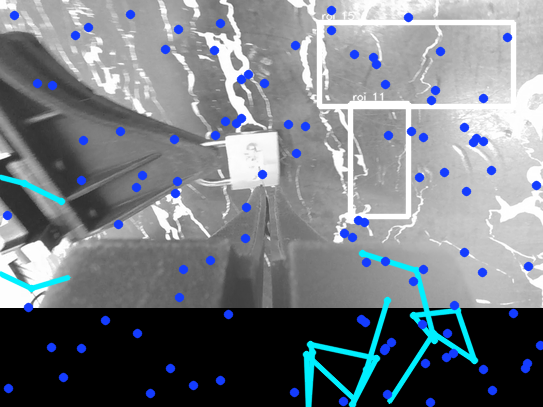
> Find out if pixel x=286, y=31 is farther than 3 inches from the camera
Yes
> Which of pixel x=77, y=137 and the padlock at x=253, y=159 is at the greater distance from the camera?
The padlock at x=253, y=159
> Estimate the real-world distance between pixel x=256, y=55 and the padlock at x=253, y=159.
About 2.5 inches
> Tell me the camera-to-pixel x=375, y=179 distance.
About 6.4 inches
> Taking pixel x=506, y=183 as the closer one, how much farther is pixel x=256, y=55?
About 1.3 inches
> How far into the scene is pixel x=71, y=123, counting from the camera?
About 5.0 inches
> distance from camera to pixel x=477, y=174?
About 5.4 inches
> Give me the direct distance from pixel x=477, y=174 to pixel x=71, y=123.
About 7.8 inches
